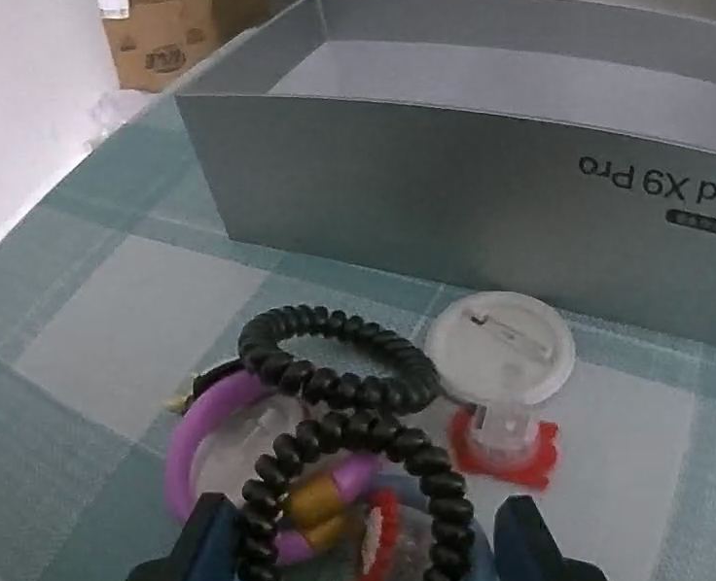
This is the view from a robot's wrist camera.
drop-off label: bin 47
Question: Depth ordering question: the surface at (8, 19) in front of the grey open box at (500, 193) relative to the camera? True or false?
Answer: false

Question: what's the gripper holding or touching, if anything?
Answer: doesn't look like it's holding anything, though a black coiled hair tie is between the fingers

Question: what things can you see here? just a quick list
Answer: grey open box, black coiled hair ties, purple ring, round white pin badge, red and clear plastic piece, checked cloth, cardboard box

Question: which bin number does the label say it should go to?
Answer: bin 47

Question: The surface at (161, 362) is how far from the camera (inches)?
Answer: 7.3 inches

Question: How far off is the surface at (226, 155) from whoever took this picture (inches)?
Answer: 7.4 inches

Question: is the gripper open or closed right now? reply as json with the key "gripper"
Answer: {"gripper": "open"}

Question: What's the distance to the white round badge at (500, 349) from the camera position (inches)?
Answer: 6.4 inches

